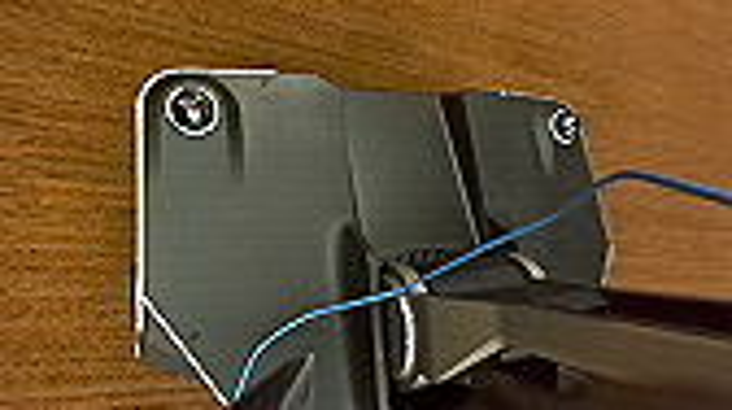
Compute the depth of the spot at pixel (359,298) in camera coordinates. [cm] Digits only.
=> 41.9
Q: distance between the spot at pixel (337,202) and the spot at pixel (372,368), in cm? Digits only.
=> 18.4
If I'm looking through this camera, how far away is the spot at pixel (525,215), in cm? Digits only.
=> 57.2
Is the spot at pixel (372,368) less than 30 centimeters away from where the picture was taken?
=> no
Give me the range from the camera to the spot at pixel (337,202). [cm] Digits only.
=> 46.2
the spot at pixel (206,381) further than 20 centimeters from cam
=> yes
